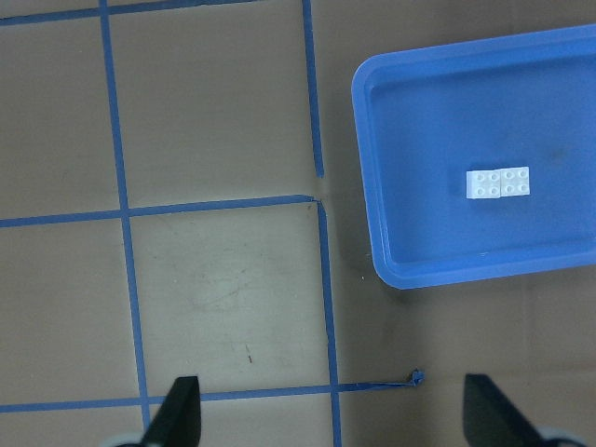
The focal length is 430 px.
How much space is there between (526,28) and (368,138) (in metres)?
0.231

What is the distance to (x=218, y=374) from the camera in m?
0.542

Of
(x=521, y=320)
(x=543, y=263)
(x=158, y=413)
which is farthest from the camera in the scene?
(x=521, y=320)

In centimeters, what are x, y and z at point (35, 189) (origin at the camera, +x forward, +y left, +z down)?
(52.9, 32.4, -4.4)

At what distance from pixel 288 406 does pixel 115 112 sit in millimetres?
420

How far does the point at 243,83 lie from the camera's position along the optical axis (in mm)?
514

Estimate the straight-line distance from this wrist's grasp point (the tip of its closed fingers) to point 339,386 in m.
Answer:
0.407

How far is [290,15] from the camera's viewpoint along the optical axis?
50.7 centimetres

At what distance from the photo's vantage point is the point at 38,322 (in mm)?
541

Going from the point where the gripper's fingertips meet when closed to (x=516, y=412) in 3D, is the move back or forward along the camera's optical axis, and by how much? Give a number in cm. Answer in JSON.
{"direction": "back", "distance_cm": 4.1}

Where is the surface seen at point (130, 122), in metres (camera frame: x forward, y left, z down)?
(0.521, 0.204, -0.124)

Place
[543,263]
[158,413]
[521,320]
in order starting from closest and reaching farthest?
[158,413] < [543,263] < [521,320]

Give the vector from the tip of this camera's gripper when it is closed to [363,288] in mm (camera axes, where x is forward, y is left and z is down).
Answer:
(369, -65, 20)

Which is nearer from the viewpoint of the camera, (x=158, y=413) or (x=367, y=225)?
(x=158, y=413)

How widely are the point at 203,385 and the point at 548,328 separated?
17.05 inches

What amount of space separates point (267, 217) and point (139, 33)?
0.875ft

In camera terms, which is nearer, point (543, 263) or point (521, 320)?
point (543, 263)

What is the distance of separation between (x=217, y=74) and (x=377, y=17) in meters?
0.200

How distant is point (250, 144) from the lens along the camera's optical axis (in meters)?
0.520

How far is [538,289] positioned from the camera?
525 mm

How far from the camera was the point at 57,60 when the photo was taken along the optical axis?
0.517 metres

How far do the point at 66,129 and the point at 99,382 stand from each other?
12.46 inches

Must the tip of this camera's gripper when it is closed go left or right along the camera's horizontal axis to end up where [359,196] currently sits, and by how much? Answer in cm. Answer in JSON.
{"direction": "right", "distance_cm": 5.9}

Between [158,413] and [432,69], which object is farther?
[432,69]

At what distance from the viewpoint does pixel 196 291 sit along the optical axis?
53.4cm

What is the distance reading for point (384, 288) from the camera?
20.83 inches

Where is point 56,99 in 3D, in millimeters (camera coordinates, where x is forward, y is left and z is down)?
(520, 295, -152)
